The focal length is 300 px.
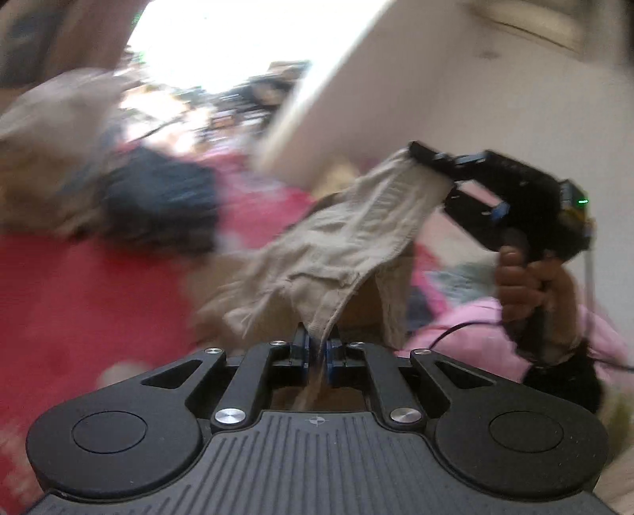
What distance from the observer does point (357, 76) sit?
1.587 m

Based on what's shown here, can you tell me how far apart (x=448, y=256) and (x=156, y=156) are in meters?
1.491

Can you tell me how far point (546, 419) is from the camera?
48mm

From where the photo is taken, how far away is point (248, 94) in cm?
188.3

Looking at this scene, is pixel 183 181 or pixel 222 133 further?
pixel 222 133

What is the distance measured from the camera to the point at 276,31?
5.586ft

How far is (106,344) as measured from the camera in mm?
332

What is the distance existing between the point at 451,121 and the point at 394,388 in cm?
211.5

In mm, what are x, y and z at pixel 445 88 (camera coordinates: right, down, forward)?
(932, -1270, 1759)

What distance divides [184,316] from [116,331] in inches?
4.88

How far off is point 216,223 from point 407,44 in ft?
5.969

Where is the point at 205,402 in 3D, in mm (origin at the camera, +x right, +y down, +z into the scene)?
(-31, 39, 72)

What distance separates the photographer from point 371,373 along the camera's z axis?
0.081 metres

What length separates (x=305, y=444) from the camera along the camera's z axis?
0.173ft

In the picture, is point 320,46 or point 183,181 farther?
point 320,46

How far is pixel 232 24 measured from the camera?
1593mm

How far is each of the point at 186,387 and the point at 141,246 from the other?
0.518m

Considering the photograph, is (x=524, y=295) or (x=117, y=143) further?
(x=117, y=143)

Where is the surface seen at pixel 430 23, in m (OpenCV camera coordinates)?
(0.764, -1.617, 1.423)

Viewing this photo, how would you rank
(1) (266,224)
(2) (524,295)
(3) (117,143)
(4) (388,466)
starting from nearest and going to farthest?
1. (4) (388,466)
2. (2) (524,295)
3. (3) (117,143)
4. (1) (266,224)

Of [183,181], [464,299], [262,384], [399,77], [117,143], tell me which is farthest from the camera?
[399,77]

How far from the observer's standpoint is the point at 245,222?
779 mm

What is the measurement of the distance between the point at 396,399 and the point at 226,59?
2397 millimetres
